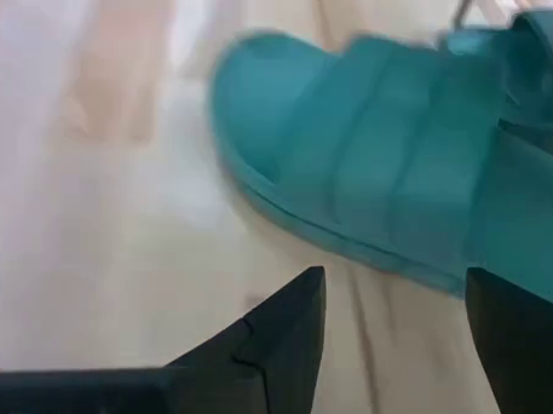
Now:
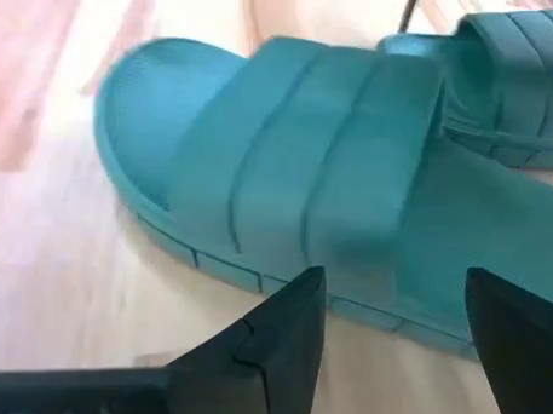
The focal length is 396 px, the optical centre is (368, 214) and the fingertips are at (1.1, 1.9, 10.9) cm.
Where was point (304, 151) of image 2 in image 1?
[390, 140]
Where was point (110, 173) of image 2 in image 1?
[222, 150]
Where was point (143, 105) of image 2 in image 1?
[247, 93]
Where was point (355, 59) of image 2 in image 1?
[427, 60]
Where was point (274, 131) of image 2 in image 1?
[364, 121]
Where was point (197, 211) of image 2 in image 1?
[303, 184]
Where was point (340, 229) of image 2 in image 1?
[420, 208]
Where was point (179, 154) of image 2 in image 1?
[287, 136]
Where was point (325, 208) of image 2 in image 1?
[409, 187]
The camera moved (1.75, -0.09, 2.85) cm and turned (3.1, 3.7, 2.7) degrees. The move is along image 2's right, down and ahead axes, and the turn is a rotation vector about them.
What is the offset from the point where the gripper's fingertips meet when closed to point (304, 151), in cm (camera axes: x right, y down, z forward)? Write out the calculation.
Match in image 1: (390, 140)
Lens distortion: small
Corrected for the turn = (390, 140) rotated by (-3.1, -3.7, -2.7) degrees = (361, 162)
Parallax in x = 361 - 304 = 57 px
Pixels from centre = 361 - 368 = -7 px
Depth = (focal length * move right - pixels from centre * move ahead) / parallax = (396 * 1.75 - (-7) * 2.85) / 57 = (693 - (-19.95)) / 57 = 712.95 / 57 = 12.5 cm
Right of the camera = (x - centre x) * depth / focal length = (304 - 368) * 12.5 / 396 = -2.0 cm
Down from the camera = (y - centre y) * depth / focal length = (151 - 214) * 12.5 / 396 = -2.0 cm
From the fingertips = (right, down, depth) - fingertips = (-2.0, -2.0, 12.5) - (1.1, 1.9, 10.9) = (-3.1, -3.9, 1.6) cm
Is that point where the fingertips would close? no
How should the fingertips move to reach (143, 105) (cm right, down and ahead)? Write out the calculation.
Match in image 1: (247, 93)
Lens distortion: small
Corrected for the turn = (247, 93) rotated by (-3.1, -3.7, -2.7) degrees = (215, 120)
Parallax in x = 215 - 143 = 72 px
Pixels from centre = 215 - 368 = -153 px
Depth = (focal length * move right - pixels from centre * move ahead) / parallax = (396 * 1.75 - (-153) * 2.85) / 72 = (693 - (-436.05)) / 72 = 1129.05 / 72 = 15.7 cm
Right of the camera = (x - centre x) * depth / focal length = (143 - 368) * 15.7 / 396 = -8.9 cm
Down from the camera = (y - centre y) * depth / focal length = (105 - 214) * 15.7 / 396 = -4.3 cm
From the fingertips = (right, down, depth) - fingertips = (-8.9, -4.3, 15.7) - (1.1, 1.9, 10.9) = (-10.0, -6.2, 4.8) cm
Is that point where the fingertips would close? no
